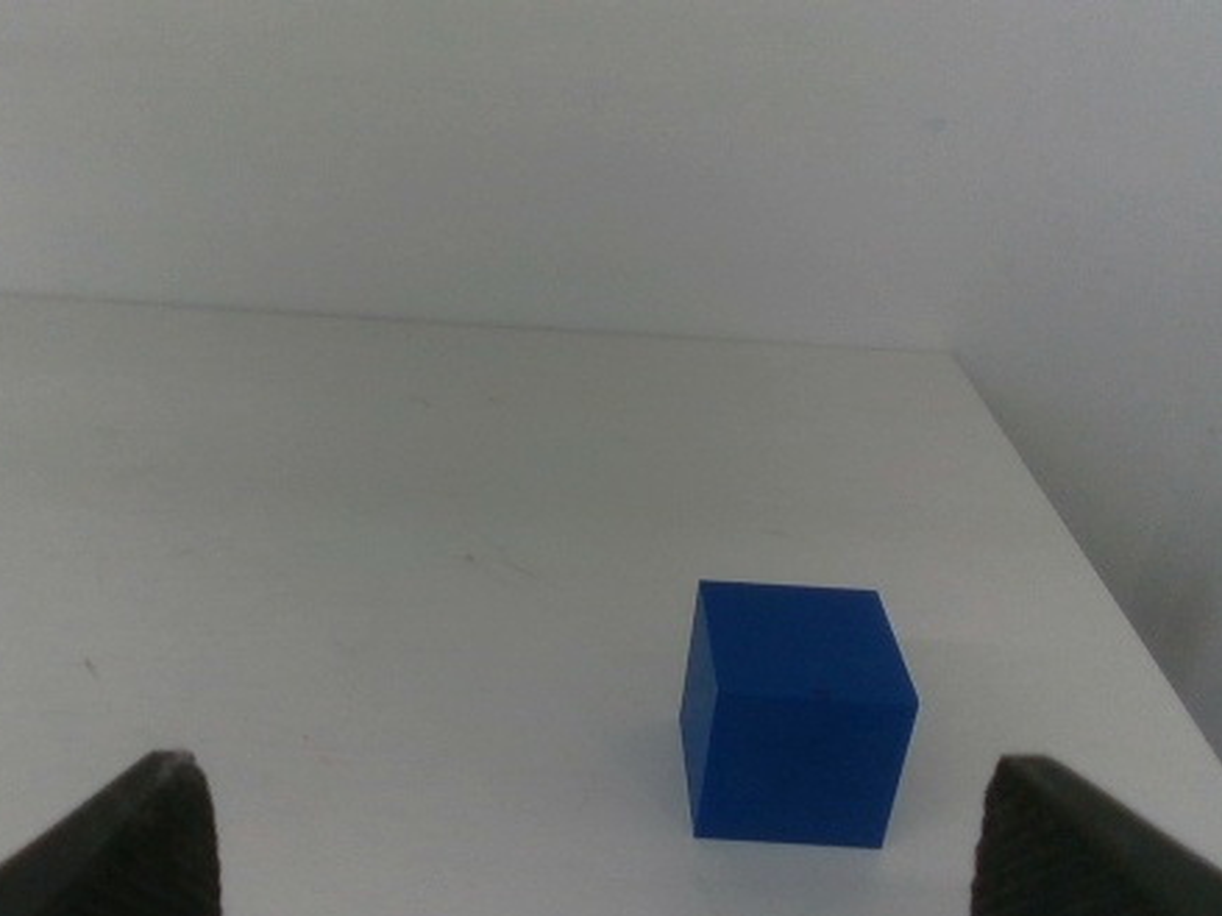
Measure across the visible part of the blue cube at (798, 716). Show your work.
True span ≈ 6.9 cm
Edges: (791, 841), (807, 588)
Span in the image = √((807 − 791)² + (841 − 588)²) = 254 px
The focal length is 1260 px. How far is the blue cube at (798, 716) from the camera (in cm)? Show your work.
Distance = focal length × true span / span in the image = 1260 × 6.9 / 254 = 34.2 cm
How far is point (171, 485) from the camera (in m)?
0.49
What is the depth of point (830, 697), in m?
0.32
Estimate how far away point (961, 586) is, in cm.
46.7
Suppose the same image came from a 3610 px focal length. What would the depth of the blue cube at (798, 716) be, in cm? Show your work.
Distance = focal length × true span / span in the image = 3610 × 6.9 / 254 = 98.1 cm
